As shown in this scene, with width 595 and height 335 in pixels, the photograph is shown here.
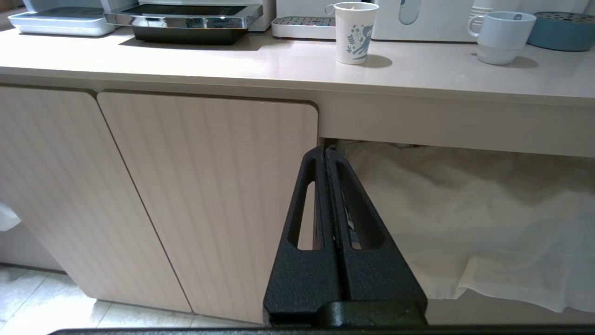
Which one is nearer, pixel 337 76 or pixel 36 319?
pixel 337 76

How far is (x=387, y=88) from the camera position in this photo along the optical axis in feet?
1.565

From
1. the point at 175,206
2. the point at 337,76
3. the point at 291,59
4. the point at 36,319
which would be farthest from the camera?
the point at 36,319

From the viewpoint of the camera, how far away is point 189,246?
80.5 cm

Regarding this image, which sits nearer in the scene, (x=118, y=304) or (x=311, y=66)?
(x=311, y=66)

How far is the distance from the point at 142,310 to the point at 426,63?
120.5 cm

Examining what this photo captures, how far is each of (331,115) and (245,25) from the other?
0.815 ft

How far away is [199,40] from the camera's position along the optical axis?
638 millimetres

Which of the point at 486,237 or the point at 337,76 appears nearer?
the point at 337,76

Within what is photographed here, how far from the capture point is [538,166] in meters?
0.772

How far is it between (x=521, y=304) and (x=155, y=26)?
1.078m

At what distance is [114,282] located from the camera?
1.002 m

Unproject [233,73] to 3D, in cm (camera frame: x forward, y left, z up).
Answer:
(51.8, 11.2, 16.2)

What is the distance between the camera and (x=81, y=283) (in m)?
1.045

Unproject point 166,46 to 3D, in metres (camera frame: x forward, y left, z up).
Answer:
(0.638, 0.278, 0.256)

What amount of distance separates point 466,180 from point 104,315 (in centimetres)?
127.4

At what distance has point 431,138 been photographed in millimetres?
525

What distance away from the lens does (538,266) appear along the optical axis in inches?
28.77

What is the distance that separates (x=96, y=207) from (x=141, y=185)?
0.182 m

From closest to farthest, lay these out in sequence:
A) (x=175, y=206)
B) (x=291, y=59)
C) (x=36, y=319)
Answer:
(x=291, y=59) → (x=175, y=206) → (x=36, y=319)

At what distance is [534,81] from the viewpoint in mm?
492

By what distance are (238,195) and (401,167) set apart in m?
0.420

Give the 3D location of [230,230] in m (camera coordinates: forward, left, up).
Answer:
(0.738, 0.166, -0.148)
